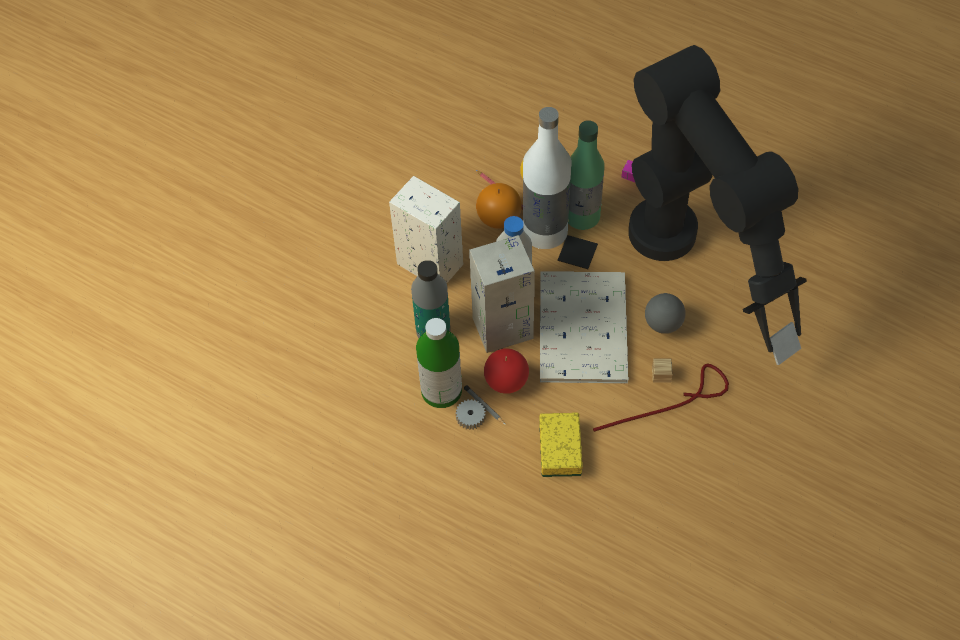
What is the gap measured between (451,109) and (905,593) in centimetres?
113.0

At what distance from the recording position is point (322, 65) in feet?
8.472

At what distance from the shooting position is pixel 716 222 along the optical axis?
7.799 feet

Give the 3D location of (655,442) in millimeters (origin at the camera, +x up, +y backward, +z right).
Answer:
(-188, -2162, 269)

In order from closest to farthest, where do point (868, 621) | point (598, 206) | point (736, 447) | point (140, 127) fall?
1. point (868, 621)
2. point (736, 447)
3. point (598, 206)
4. point (140, 127)

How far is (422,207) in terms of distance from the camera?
219.1cm

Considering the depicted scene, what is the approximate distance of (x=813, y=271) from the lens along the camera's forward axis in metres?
2.321

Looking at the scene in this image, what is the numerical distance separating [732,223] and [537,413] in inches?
16.70

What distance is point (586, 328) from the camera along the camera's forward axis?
88.87 inches

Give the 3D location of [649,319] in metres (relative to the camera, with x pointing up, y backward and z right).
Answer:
(0.001, -2.231, 0.269)

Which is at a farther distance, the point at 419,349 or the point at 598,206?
the point at 598,206

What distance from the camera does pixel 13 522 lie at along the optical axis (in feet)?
6.936

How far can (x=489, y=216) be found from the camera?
233.3 centimetres

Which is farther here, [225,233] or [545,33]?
[545,33]

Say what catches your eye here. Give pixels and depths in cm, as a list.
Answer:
- book [583, 327]: 225.8 cm
- sponge [560, 444]: 212.8 cm

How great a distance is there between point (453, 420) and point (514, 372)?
0.123m

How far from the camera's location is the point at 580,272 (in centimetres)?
231.4

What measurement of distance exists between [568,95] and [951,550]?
3.367 feet
